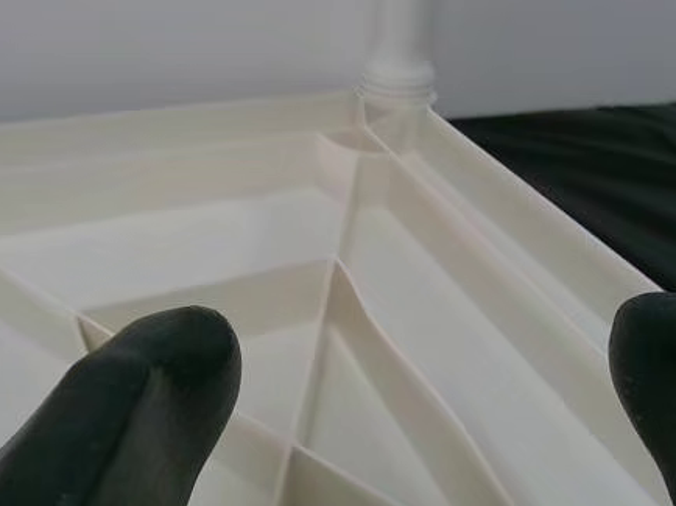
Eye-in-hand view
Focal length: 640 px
Input: How far is the surface at [664, 400] away from the surface at [301, 281]? Tell me briefly.
Output: Roughly 17.9 cm.
Input: For the surface at [58, 425] and the surface at [449, 279], which is farther from the camera? Tell me briefly.
Output: The surface at [449, 279], by depth.
Input: Camera distance of the surface at [237, 120]? Tell me briefly.
Output: Depth: 34.6 cm.
